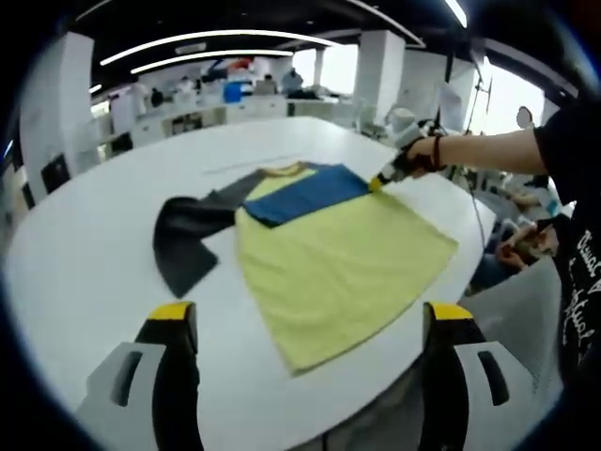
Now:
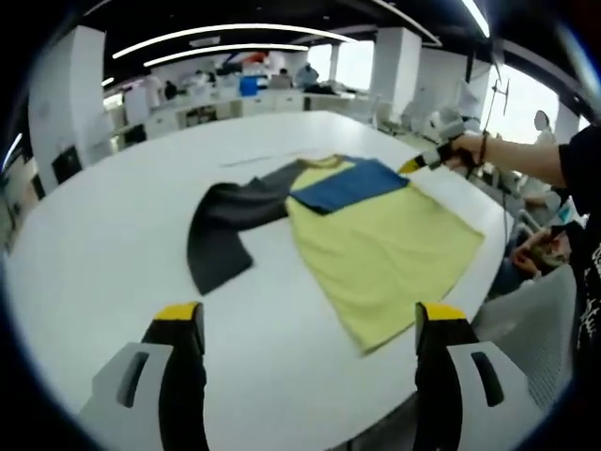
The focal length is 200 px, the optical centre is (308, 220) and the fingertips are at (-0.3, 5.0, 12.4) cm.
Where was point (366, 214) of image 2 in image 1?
[319, 225]
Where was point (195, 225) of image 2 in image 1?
[158, 235]
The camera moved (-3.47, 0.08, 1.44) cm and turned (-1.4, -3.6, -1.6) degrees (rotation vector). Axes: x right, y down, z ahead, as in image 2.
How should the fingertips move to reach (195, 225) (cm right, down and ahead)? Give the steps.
Match in image 1: (158, 235)
Lens distortion: noticeable, but triangulation still works here
Without the rotation = (158, 235) rotated by (1.4, 3.6, 1.6) degrees = (177, 226)
Shift in x = 177 - 195 = -18 px
Pixels from centre = 177 - 308 = -131 px
Depth = (focal length * move right - pixels from centre * move ahead) / shift = (200 * (-3.47) - (-131) * 1.44) / (-18) = (-694 - (-188.64)) / (-18) = -505.36 / (-18) = 28.1 cm
Right of the camera ≈ -17.8 cm
Down from the camera ≈ 0.7 cm
Offset = (right, down, depth) - fingertips = (-17.8, 0.7, 28.1) - (-0.3, 5.0, 12.4) = (-17.5, -4.3, 15.7) cm
Between the fingers? no
